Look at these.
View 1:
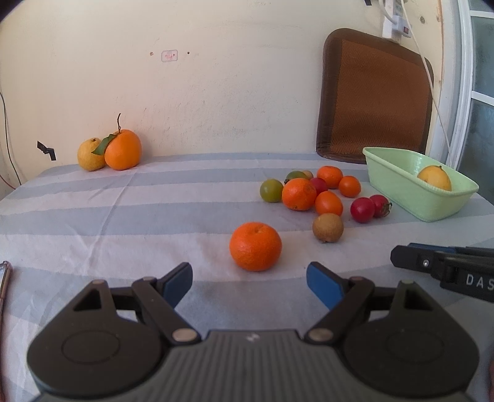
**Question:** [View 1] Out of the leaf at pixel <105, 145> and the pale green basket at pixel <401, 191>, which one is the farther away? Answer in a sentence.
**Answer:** Out of the leaf at pixel <105, 145> and the pale green basket at pixel <401, 191>, the one further from the camera is the leaf.

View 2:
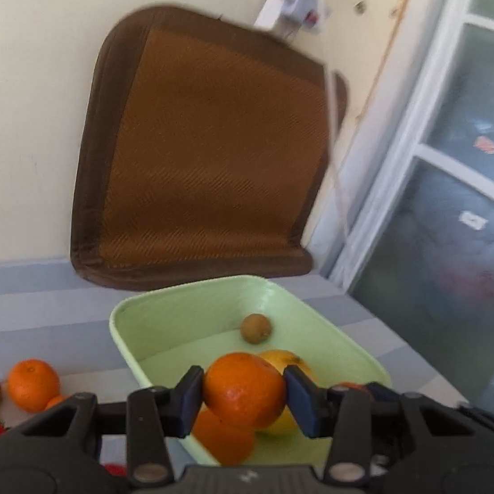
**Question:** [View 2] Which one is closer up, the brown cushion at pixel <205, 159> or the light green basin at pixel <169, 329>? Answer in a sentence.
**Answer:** When the brown cushion at pixel <205, 159> and the light green basin at pixel <169, 329> are compared by distance to the camera, the closer is the light green basin.

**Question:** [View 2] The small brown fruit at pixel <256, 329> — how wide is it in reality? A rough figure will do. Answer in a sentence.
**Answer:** To fit around the small brown fruit at pixel <256, 329>, the fingers should spread 3 cm.

